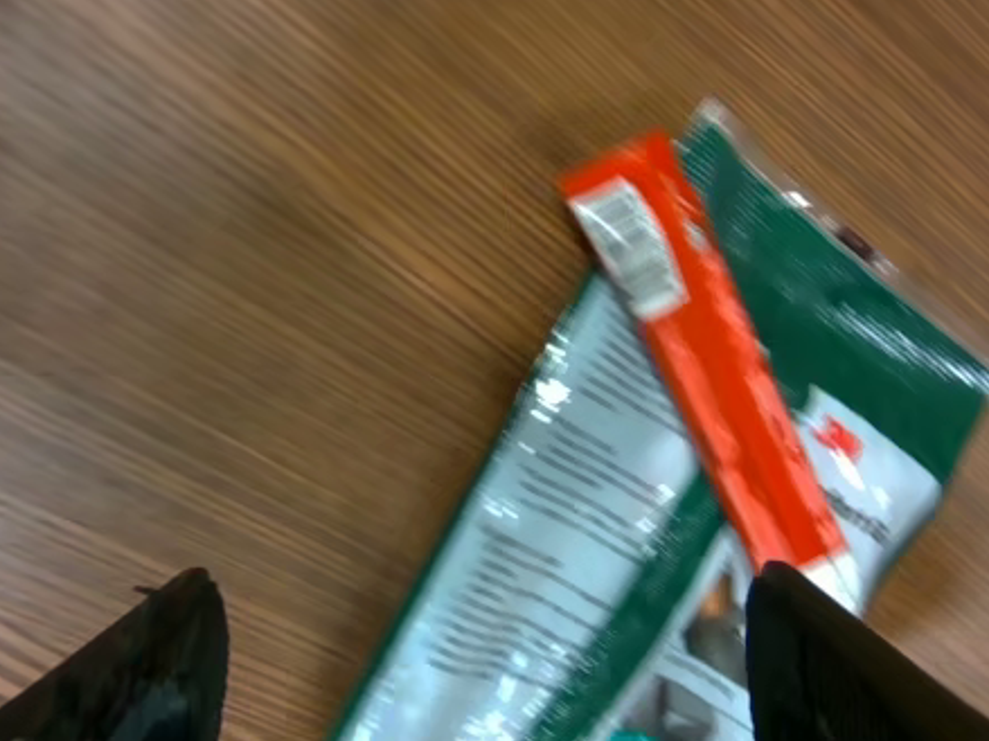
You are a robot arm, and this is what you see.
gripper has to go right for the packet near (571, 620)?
Yes.
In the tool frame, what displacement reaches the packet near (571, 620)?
Right: 1.9 cm, down: 8.0 cm and forward: 7.4 cm.
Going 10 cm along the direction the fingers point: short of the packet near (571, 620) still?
No.
